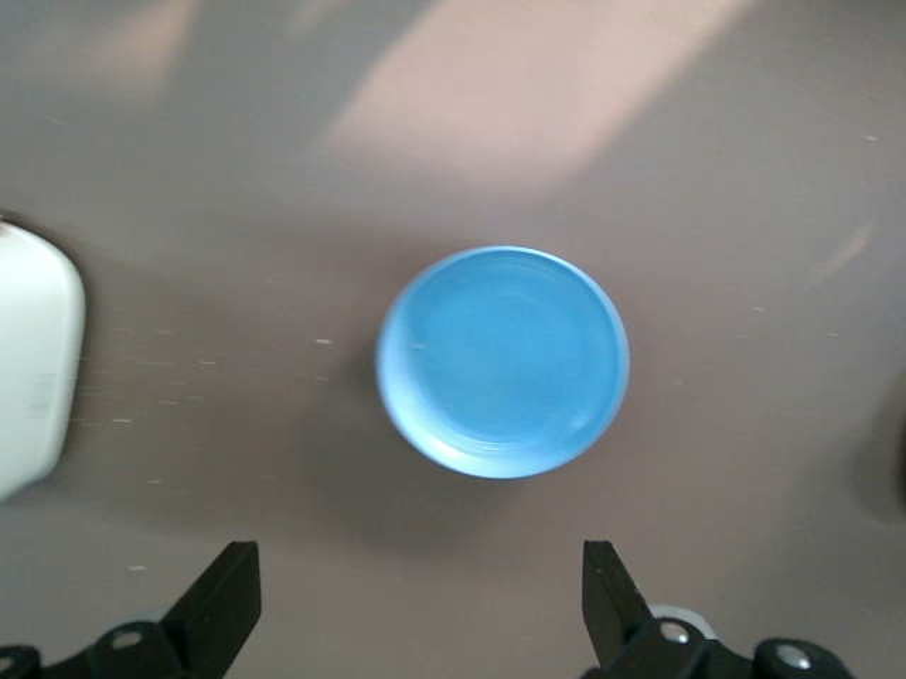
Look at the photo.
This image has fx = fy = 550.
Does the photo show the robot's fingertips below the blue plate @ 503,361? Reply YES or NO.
YES

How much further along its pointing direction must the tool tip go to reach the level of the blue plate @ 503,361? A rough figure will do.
Approx. 30 cm

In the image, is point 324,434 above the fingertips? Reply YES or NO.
YES

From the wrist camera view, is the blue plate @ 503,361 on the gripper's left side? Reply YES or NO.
NO

